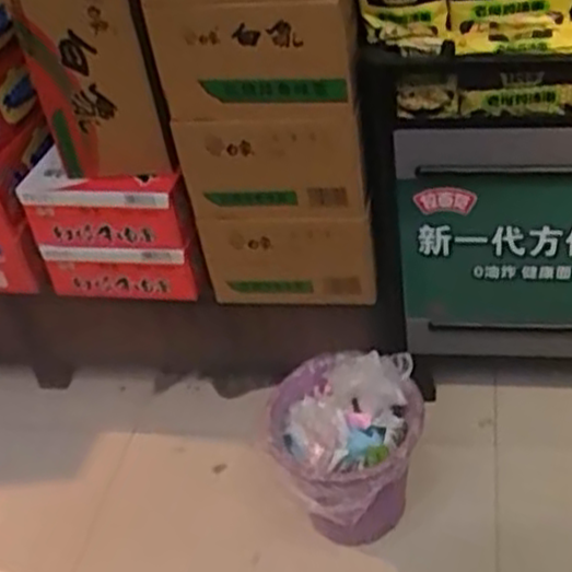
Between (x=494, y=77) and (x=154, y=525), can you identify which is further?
(x=154, y=525)

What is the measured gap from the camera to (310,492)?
142.8cm

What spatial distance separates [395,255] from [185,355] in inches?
23.73

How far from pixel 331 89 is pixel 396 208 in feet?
0.90

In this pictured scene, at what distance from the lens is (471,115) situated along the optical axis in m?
1.36

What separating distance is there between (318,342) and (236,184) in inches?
17.12

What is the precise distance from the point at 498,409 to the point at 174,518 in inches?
28.20

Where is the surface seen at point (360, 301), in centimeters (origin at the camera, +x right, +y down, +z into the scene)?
(15.1, 3.0, 165.4)

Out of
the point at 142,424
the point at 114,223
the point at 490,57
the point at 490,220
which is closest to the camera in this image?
the point at 490,57

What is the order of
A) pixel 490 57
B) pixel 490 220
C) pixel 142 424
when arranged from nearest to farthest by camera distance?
pixel 490 57
pixel 490 220
pixel 142 424

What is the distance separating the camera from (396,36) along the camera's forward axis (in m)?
1.34

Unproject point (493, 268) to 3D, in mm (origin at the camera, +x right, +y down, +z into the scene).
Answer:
(402, -33, 1550)

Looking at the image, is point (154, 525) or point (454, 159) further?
point (154, 525)

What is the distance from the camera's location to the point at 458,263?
61.22 inches

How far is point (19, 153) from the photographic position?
171.4cm

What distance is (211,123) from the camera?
4.724 feet

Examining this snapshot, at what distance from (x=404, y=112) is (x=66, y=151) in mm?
644

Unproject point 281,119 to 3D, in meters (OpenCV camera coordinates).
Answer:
(-0.008, -0.286, 1.394)

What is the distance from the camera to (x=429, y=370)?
71.68 inches

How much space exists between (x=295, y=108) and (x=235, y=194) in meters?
0.22

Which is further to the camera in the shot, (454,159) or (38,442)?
(38,442)

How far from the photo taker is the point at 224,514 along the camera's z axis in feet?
5.65

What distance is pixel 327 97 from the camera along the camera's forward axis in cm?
135.0
